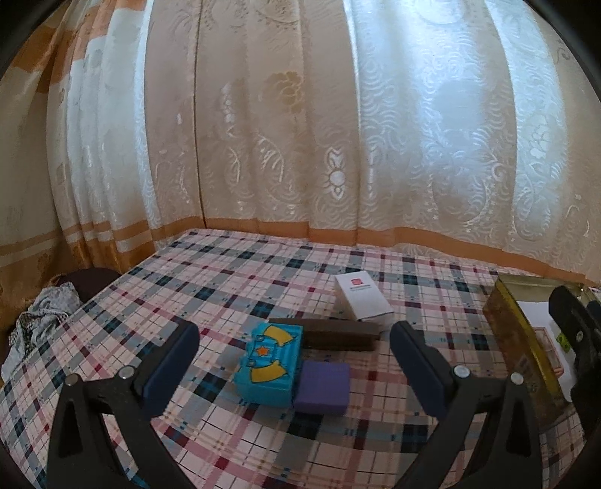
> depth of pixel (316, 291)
28.1 cm.
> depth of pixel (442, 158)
28.5 cm.
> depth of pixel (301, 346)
18.8 cm.
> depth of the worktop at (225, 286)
29.3 cm.
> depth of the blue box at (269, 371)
14.8 cm.
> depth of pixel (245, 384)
13.8 cm.
